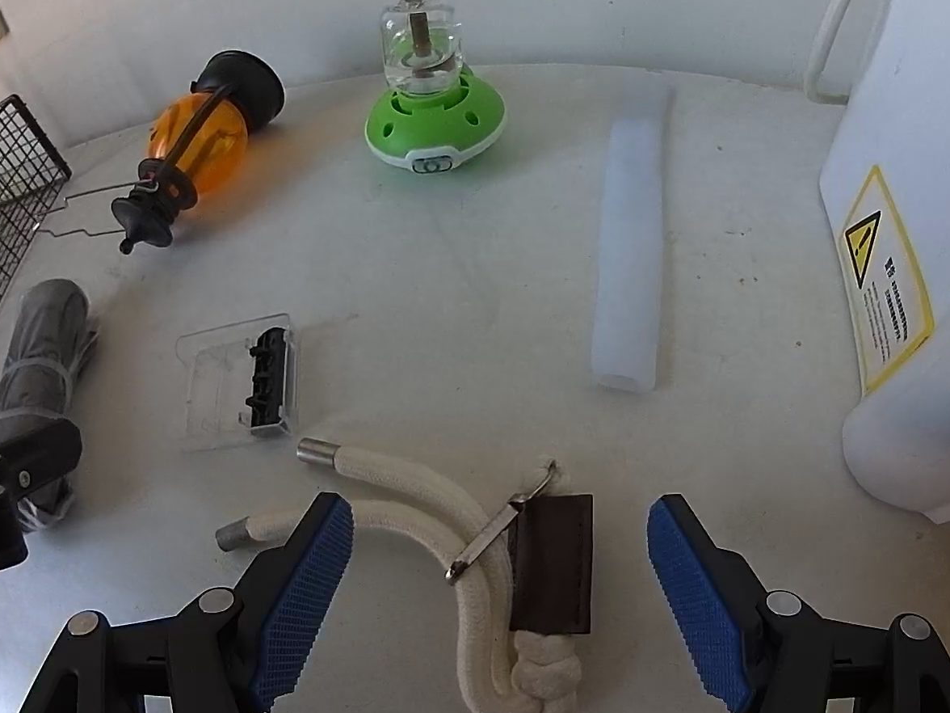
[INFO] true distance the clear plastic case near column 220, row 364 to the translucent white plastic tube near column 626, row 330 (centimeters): 15.4
